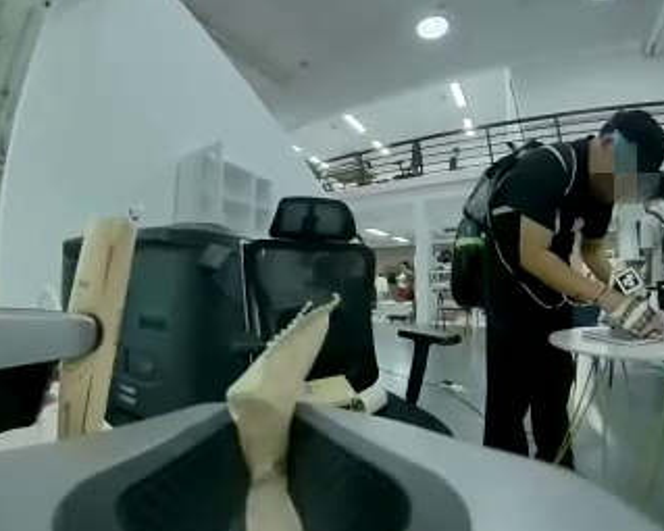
The estimated depth of the surface at (415, 173) from the camera is 5.95m.
The distance of the surface at (325, 3) from the surface at (115, 146) is about 4.62m.
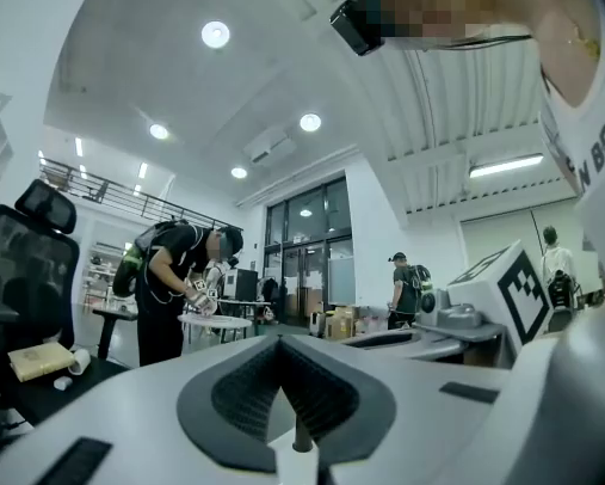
The estimated depth of the surface at (401, 201) from the camera is 2.84m.
The distance of the surface at (134, 160) from the surface at (141, 104) is about 1.94m.
